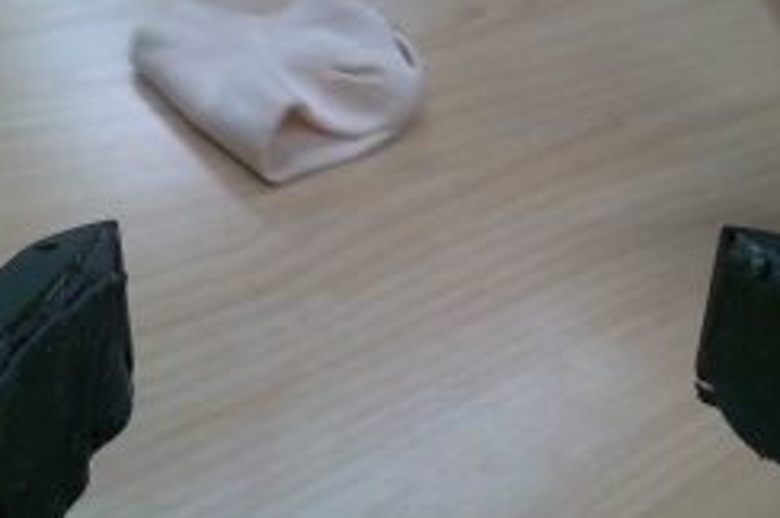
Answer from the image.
Estimate the camera's range to the pale pink sock at pixel column 289, row 81.
[a] 70 centimetres
[b] 24 centimetres
[c] 41 centimetres
Answer: [b]
Determine the physical width of the pale pink sock at pixel column 289, row 81.
[a] 9 centimetres
[b] 16 centimetres
Answer: [a]
